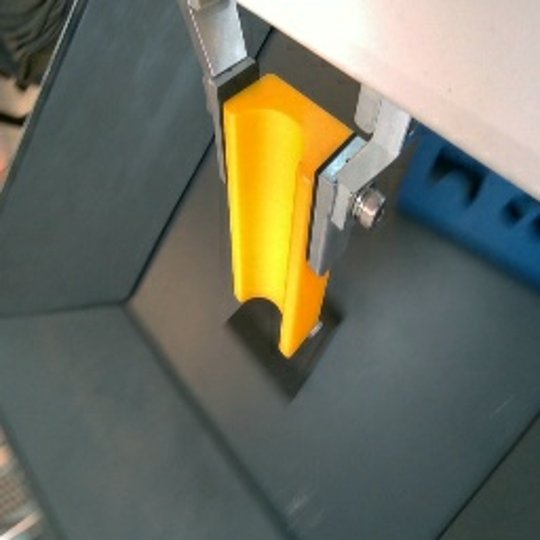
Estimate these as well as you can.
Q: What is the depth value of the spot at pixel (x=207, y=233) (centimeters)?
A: 51.3 cm
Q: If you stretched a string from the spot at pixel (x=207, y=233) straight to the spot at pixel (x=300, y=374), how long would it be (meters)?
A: 0.214 m
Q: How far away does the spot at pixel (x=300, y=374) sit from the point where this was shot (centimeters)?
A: 44.3 cm
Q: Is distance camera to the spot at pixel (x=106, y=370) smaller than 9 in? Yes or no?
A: No
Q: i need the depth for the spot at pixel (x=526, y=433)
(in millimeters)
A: 358 mm
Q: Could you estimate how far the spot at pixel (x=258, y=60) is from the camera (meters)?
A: 0.491 m
